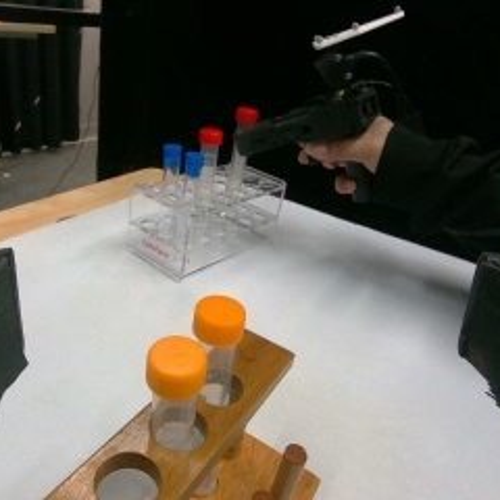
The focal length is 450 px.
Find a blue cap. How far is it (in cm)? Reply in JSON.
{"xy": [192, 157], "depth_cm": 39.4}
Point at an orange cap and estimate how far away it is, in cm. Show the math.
Position in the image: (178, 357)
Opposite edges: (177, 336), (177, 398)
Apparent span = 398 - 336 = 62 px
Actual span ≈ 2.1 cm
Depth = focal length · actual span / apparent span = 450 · 2.1 / 62 = 15.2 cm
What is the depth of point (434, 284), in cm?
48.8
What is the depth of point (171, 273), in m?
0.44
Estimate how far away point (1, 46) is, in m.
2.13
